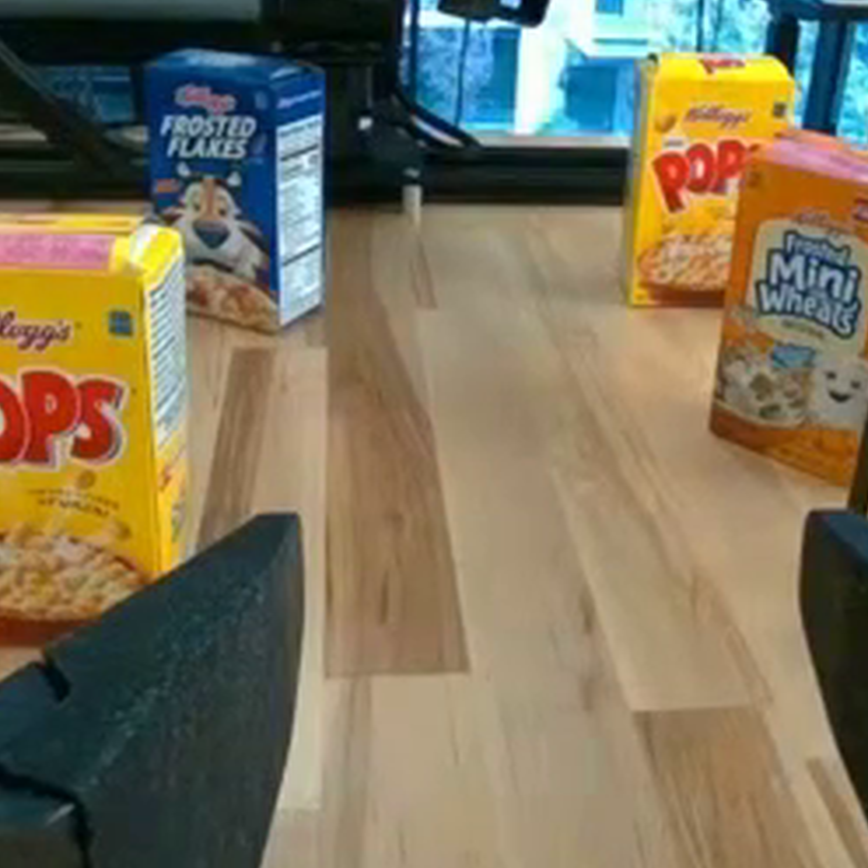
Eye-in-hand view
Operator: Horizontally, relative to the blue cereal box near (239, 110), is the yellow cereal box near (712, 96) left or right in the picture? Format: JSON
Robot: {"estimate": "right"}
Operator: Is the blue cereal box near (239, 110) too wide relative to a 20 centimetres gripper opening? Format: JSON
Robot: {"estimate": false}
